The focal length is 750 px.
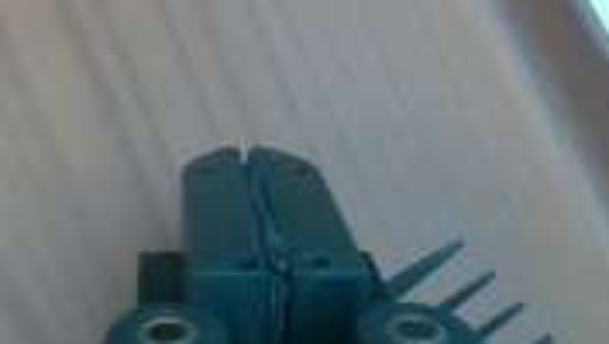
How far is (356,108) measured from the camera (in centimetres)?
13.4

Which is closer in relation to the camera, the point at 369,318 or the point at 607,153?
the point at 369,318

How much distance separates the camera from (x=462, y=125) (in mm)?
138

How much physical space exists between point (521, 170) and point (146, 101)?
0.218 ft

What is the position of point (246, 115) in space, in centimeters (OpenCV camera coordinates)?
(-1.0, -1.0, 12.7)

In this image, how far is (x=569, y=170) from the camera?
141mm

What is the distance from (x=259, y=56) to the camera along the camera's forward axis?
132 mm

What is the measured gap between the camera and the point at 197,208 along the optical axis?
8.7cm

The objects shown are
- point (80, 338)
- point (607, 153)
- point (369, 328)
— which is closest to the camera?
point (369, 328)

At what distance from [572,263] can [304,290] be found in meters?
0.075

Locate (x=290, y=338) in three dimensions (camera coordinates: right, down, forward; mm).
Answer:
(-2, 17, 77)

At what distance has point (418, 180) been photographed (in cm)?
13.2

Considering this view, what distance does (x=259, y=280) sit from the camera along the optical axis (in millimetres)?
76

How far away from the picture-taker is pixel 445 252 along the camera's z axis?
5.11 inches

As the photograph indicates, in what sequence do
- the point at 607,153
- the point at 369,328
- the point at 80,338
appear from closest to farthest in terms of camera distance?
the point at 369,328 → the point at 80,338 → the point at 607,153

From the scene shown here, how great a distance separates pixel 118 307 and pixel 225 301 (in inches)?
1.63

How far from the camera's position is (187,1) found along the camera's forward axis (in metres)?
0.131

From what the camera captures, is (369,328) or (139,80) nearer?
(369,328)

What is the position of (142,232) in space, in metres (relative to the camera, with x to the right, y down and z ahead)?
(-0.026, 0.010, 0.116)

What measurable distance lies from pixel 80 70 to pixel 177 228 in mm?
31

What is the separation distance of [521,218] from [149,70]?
2.69 inches

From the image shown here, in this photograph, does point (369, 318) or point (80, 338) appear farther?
point (80, 338)
